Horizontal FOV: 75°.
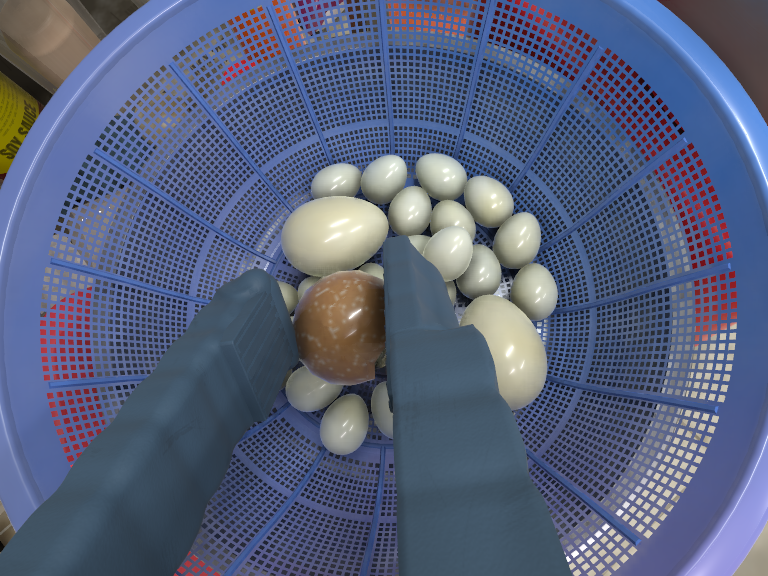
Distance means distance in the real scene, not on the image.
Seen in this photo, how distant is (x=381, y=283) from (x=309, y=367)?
42 mm

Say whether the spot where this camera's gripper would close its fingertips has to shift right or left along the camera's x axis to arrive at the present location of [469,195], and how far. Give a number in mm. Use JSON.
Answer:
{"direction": "right", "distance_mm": 42}

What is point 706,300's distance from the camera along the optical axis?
10.70 inches

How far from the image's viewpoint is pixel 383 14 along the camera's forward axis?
22.7 centimetres

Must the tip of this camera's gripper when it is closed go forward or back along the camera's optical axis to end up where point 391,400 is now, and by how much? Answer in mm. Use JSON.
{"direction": "back", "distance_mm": 87}

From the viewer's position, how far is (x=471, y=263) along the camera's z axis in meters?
0.251

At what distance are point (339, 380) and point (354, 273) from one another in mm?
41

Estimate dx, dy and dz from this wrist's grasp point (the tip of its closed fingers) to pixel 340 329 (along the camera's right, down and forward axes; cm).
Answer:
(-1.8, 1.7, -1.6)

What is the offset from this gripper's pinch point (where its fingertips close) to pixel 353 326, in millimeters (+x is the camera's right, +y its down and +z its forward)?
(-13, 16, -16)

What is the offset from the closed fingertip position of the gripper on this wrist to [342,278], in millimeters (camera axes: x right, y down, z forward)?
(-18, -1, -5)

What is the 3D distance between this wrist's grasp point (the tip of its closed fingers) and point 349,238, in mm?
60

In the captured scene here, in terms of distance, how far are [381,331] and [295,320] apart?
0.034 m

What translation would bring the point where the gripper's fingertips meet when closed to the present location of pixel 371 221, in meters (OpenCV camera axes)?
(-0.009, -0.031, 0.057)

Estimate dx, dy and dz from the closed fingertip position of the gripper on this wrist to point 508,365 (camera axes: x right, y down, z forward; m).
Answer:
(0.052, 0.036, 0.026)

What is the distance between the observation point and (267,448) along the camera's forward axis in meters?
0.251

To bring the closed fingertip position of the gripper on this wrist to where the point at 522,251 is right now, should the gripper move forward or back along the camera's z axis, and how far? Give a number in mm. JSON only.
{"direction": "forward", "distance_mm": 57}

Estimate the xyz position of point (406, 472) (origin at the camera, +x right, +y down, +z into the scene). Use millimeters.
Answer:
(4, 30, 82)

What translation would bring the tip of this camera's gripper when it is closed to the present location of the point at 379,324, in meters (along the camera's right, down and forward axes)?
(-0.004, 0.015, -0.013)

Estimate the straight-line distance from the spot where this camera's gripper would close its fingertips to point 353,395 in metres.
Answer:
0.081

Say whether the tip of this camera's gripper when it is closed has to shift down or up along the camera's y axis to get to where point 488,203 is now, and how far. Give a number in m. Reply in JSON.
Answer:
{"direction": "up", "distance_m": 0.040}
